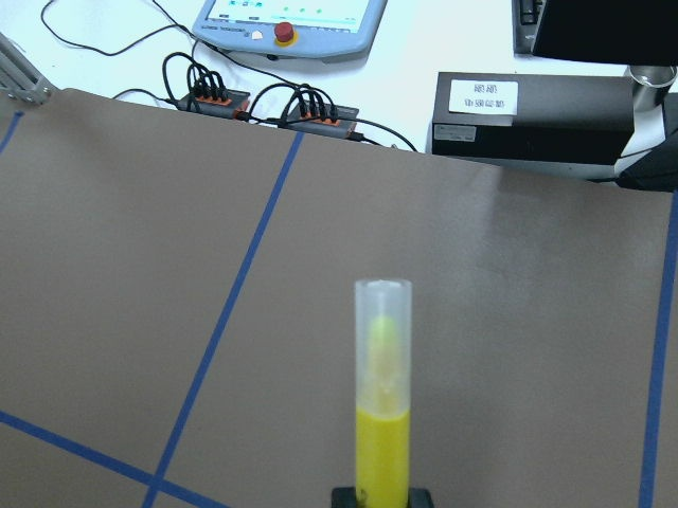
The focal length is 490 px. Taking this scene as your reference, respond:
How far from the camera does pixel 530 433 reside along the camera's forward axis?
42.0 centimetres

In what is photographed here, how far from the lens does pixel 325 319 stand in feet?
1.605

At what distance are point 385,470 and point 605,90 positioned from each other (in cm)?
59.2

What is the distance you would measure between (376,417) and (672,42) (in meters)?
0.514

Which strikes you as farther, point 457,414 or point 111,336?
point 111,336

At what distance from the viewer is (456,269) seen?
48.7 centimetres

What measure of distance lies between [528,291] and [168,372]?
1.193 ft

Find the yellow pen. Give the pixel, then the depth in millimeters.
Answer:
(384,443), 137 millimeters

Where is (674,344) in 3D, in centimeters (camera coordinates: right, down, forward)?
(29.5, 8.1, 42.8)

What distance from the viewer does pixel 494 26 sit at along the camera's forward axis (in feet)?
2.398

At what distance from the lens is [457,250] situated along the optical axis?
0.495 meters

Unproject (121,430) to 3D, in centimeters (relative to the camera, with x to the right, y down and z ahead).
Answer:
(-21.4, 17.5, 47.8)

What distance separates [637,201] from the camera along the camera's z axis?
0.483 m

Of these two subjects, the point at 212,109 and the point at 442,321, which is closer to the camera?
the point at 442,321

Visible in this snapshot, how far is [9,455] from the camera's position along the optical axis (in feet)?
1.597

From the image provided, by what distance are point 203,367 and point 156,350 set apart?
57mm

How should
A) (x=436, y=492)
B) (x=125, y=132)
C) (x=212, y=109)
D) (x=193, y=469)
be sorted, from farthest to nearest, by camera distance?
1. (x=212, y=109)
2. (x=125, y=132)
3. (x=193, y=469)
4. (x=436, y=492)

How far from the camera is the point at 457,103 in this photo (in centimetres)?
60.7
